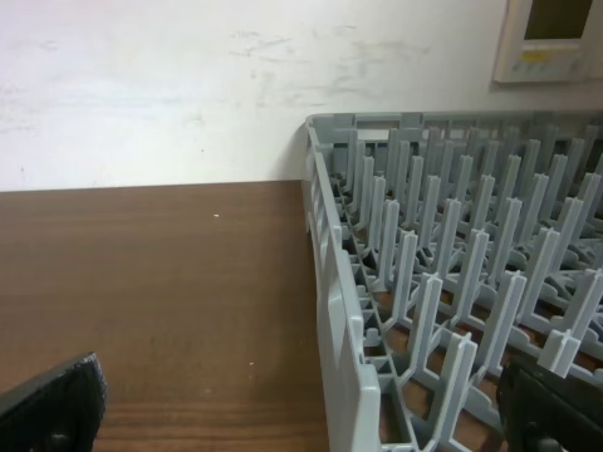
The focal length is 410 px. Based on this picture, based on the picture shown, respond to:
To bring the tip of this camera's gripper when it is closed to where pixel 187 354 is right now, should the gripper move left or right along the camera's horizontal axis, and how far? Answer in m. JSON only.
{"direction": "left", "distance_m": 0.089}

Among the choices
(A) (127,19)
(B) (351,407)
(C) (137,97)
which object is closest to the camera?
(B) (351,407)

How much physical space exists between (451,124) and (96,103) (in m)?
0.493

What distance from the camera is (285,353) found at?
326mm

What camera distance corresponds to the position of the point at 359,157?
52.1 centimetres

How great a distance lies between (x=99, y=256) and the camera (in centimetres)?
44.6

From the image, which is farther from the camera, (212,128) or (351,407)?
(212,128)

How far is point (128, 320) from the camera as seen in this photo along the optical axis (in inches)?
14.09

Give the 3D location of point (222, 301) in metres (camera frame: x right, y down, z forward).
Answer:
(-0.073, 0.071, 0.380)

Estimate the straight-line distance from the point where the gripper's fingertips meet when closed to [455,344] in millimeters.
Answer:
158

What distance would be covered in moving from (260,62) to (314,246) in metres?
0.293

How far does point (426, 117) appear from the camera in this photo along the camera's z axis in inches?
22.64

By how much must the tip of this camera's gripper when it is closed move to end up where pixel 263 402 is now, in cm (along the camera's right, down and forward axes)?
(-2.5, 9.0, 19.2)

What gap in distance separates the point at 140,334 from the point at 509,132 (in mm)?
527

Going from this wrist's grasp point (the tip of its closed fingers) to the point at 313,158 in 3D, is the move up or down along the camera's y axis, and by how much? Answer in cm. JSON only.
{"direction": "up", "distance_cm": 10.4}

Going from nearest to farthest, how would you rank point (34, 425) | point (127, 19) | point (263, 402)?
point (34, 425)
point (263, 402)
point (127, 19)

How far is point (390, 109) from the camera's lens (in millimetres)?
587

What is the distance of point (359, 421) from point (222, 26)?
0.495 meters

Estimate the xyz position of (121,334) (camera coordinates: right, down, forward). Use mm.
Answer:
(-154, 93, 344)

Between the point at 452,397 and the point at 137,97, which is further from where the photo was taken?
the point at 137,97

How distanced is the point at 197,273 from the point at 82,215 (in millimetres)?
224

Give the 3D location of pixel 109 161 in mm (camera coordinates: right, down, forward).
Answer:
(-280, -94, 588)

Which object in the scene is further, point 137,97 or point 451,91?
point 451,91

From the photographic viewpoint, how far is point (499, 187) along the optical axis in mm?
536

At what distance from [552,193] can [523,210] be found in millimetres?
89

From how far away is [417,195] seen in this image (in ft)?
1.795

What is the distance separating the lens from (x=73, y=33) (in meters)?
0.505
